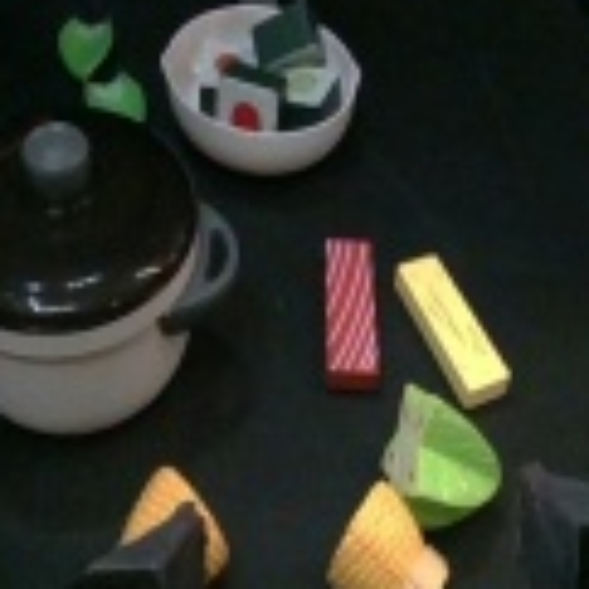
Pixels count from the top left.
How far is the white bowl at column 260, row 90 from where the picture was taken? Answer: Around 45.6 cm.
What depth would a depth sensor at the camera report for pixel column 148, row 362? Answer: I'd estimate 33.4 cm.
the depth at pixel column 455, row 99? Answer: It's roughly 53.9 cm from the lens.
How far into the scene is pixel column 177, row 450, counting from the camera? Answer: I'd estimate 34.5 cm.
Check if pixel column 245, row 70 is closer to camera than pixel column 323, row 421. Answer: no
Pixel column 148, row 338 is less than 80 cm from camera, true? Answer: yes
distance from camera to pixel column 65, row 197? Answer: The depth is 32.3 cm.
